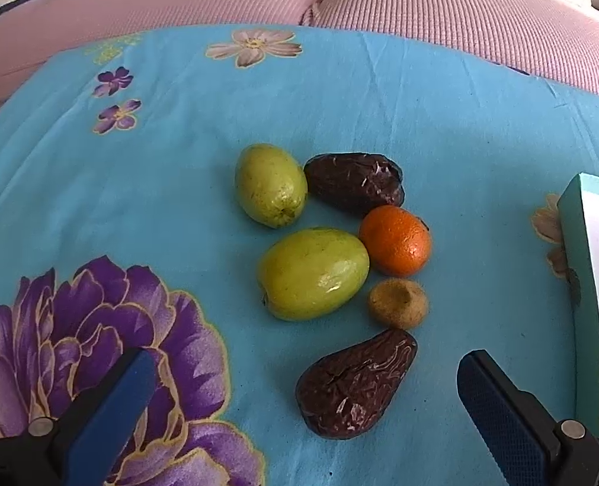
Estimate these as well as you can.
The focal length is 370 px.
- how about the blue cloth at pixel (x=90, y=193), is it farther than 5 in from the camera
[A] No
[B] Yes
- B
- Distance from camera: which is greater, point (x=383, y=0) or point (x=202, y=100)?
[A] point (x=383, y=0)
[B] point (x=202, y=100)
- A
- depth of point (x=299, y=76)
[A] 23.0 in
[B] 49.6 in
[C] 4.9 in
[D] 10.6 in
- D
